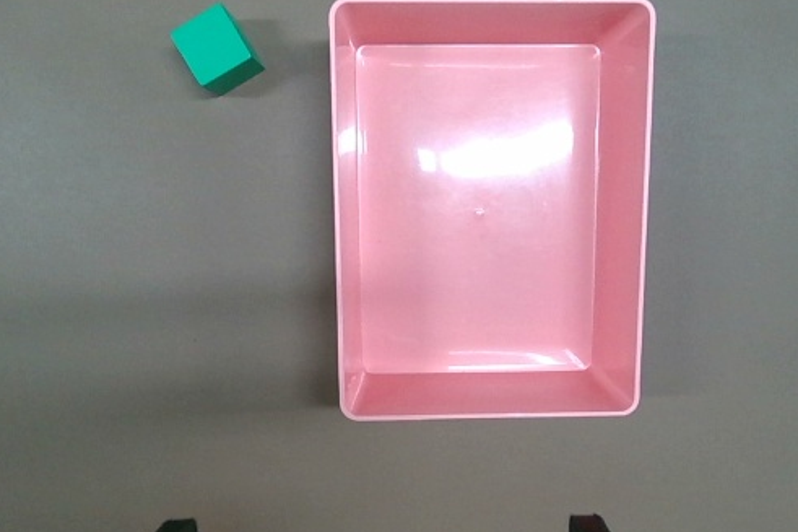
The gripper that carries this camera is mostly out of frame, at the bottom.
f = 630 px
1. What's the distance between the gripper's fingertips and the green cube? Roughly is fine. Tell me briefly.
Something like 446 millimeters.
